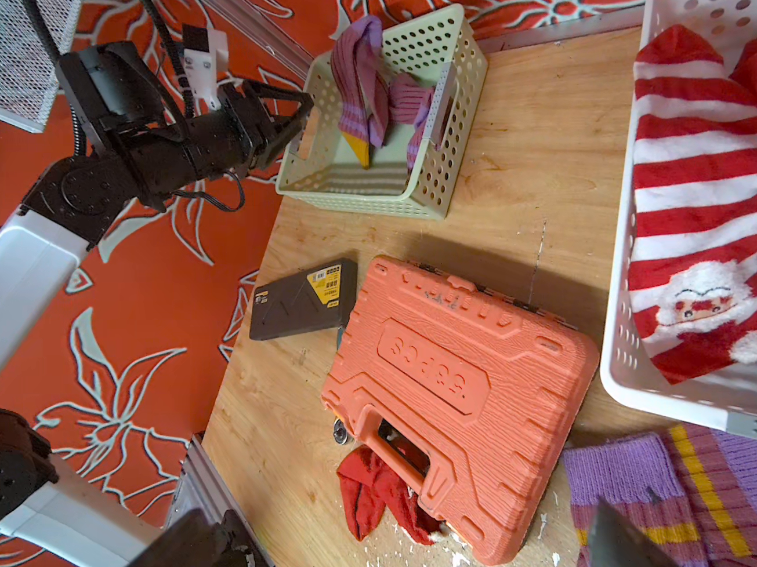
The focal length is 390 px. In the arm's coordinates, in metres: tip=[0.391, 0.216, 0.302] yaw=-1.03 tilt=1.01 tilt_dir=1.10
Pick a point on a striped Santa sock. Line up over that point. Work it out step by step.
Striped Santa sock: pixel (701, 178)
Going straight down, the gripper lands at: (635, 479)
Offset right in the picture: about 0.077 m
Offset up in the picture: about 0.172 m
Picture right, in the arm's axes = (cos(yaw), sin(yaw)) = (cos(-1.03), sin(-1.03)) = (0.515, -0.857)
Picture up, in the arm's axes = (-sin(yaw), cos(yaw)) = (0.857, 0.515)
Move = offset right * picture right + offset up * picture up = 0.077 * (0.515, -0.857) + 0.172 * (0.857, 0.515) = (0.187, 0.023) m
Target = tip + move = (0.391, 0.216) + (0.187, 0.023) = (0.578, 0.239) m
Length of the move = sqrt(0.187^2 + 0.023^2) = 0.188 m
Lined up already (within 0.02 m)? 0.188 >= 0.02, so no
